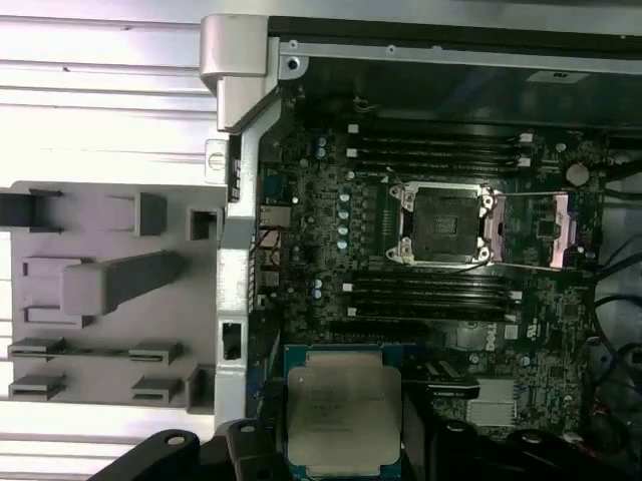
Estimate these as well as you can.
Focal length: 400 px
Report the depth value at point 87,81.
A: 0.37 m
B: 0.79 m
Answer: A: 0.37 m
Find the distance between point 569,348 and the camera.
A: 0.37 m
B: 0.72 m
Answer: A: 0.37 m
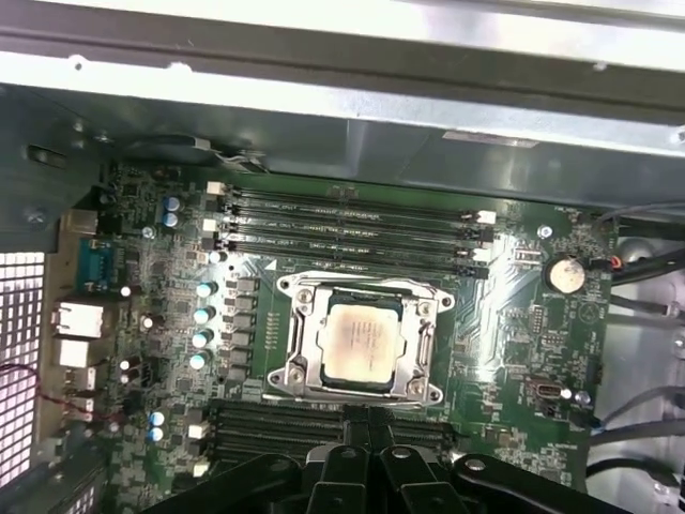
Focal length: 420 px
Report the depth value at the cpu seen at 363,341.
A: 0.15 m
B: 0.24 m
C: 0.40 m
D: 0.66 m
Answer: B: 0.24 m
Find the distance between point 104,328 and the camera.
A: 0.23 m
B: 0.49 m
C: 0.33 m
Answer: A: 0.23 m
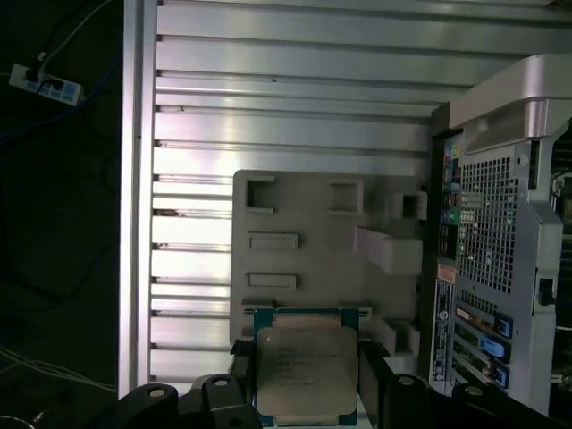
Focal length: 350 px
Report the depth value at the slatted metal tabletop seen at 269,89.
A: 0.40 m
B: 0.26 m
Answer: A: 0.40 m
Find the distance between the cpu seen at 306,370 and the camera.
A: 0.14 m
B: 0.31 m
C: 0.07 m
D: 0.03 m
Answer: A: 0.14 m
